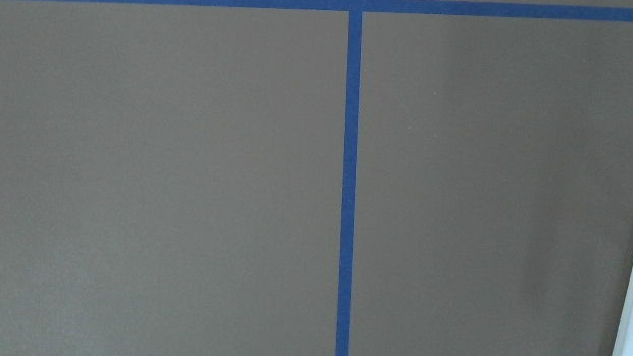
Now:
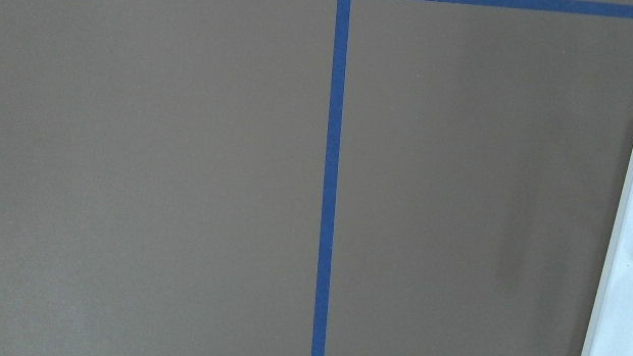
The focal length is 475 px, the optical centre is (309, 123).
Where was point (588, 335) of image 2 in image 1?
[617, 346]
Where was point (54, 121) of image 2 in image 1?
[64, 157]
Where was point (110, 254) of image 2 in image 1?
[128, 289]
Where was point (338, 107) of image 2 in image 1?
[354, 128]
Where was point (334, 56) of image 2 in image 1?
[347, 76]
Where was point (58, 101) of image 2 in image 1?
[67, 136]
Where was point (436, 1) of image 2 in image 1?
[450, 15]
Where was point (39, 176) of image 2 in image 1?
[51, 214]
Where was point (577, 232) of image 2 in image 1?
[602, 243]
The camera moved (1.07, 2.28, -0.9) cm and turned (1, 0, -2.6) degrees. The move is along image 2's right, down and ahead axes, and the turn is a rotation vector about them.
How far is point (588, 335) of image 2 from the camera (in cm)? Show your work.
In image 1: (617, 346)
Lens distortion: small
With the camera's turn undone = (617, 346) rotated by (-1, 0, 2.6) degrees = (609, 370)
Parallax in y = 370 - 335 = 35 px
Pixels from centre = 370 - 123 = 247 px
Depth = (focal length × move down - pixels from centre × move ahead) / parallax = (475 × 2.28 - 247 × (-0.9)) / 35 = (1083 - (-222.3)) / 35 = 1305.3 / 35 = 37.3 cm
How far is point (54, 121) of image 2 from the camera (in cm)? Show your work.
In image 1: (64, 157)
Lens distortion: small
With the camera's turn undone = (64, 157) rotated by (-1, 0, 2.6) degrees = (62, 154)
Parallax in y = 154 - 121 = 33 px
Pixels from centre = 154 - 123 = 31 px
Depth = (focal length × move down - pixels from centre × move ahead) / parallax = (475 × 2.28 - 31 × (-0.9)) / 33 = (1083 - (-27.9)) / 33 = 1110.9 / 33 = 33.7 cm
